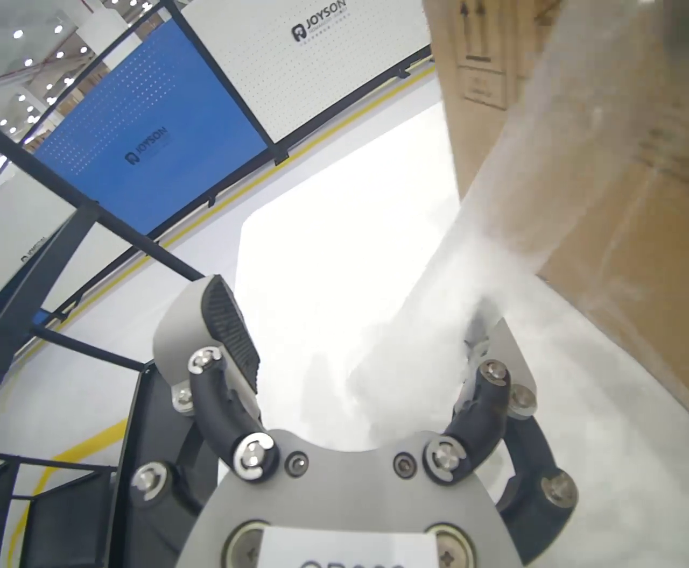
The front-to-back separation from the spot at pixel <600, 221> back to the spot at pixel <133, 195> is one thousand eight hundred seventy-eight millimetres.
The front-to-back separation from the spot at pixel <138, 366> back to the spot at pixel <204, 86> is one thousand eight millimetres.
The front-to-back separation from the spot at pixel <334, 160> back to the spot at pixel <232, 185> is four hundred seventy-six millimetres.
